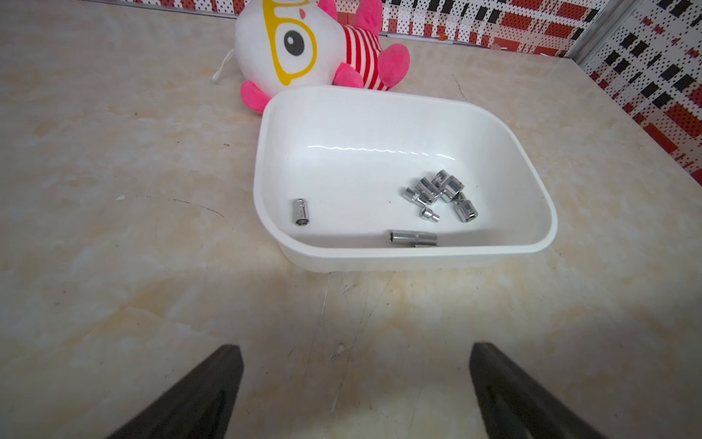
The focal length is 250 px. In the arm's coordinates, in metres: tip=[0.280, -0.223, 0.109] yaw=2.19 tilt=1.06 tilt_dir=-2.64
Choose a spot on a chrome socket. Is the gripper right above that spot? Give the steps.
Chrome socket: at (400, 236)
Where the gripper would land: (327, 372)
Offset right in the picture ≈ 0.063 m
Offset up in the picture ≈ 0.105 m
Picture right, in the arm's axes = (cos(yaw), sin(yaw)) = (cos(2.19), sin(2.19)) = (-0.580, 0.814)
Picture up, in the arm's axes = (-sin(yaw), cos(yaw)) = (-0.814, -0.580)
Move = offset right × picture right + offset up × picture up = 0.063 × (-0.580, 0.814) + 0.105 × (-0.814, -0.580) = (-0.122, -0.010) m
New position = tip + move = (0.280, -0.223) + (-0.122, -0.010) = (0.158, -0.233) m
Length of the move = √((-0.122)² + (-0.010)²) = 0.122 m
Lined up (within 0.02 m)? 0.122 ≥ 0.02, so no
